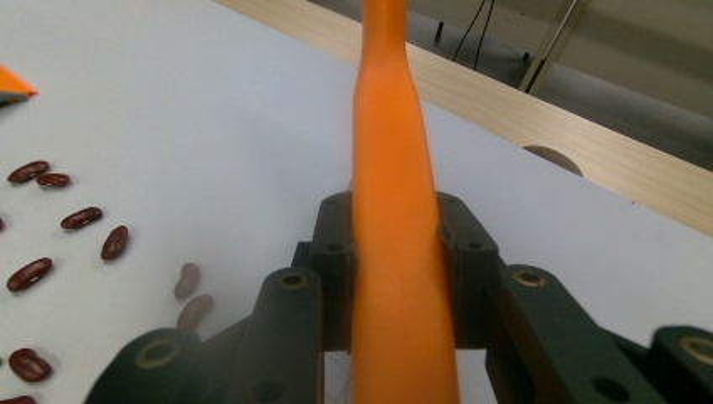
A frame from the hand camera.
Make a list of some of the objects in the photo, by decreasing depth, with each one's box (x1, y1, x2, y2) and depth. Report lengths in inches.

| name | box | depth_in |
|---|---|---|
| dark red kidney bean | [7, 160, 50, 183] | 7.0 |
| dark red kidney bean | [35, 173, 71, 189] | 7.0 |
| dark red kidney bean | [61, 207, 103, 229] | 6.5 |
| dark red kidney bean | [101, 226, 129, 259] | 6.2 |
| dark red kidney bean | [175, 263, 200, 300] | 6.1 |
| dark red kidney bean | [7, 258, 52, 291] | 5.7 |
| dark red kidney bean | [177, 295, 214, 330] | 5.7 |
| dark red kidney bean | [8, 348, 52, 382] | 5.0 |

